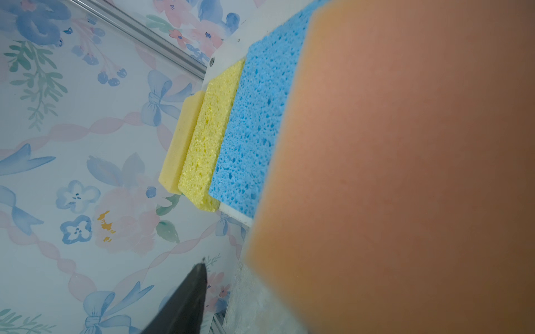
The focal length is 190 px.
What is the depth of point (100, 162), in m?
0.458
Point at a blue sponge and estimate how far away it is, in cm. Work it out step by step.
Position in the image: (248, 147)
Edges: (226, 204), (290, 18)
Span in pixels = √((290 − 226)² + (204 − 18)²) = 197 px
Actual span ≈ 12.1 cm
Distance from the camera = focal length × actual span ÷ span in pixels = 190 × 12.1 ÷ 197 = 11.7 cm
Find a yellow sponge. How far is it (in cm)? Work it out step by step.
Position in the image: (203, 152)
Edges: (196, 206), (219, 75)
Span in pixels = √((219 − 196)² + (206 − 75)²) = 133 px
Actual span ≈ 12.5 cm
Distance from the camera = focal length × actual span ÷ span in pixels = 190 × 12.5 ÷ 133 = 17.9 cm
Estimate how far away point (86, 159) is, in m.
0.441
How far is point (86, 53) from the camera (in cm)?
43.5
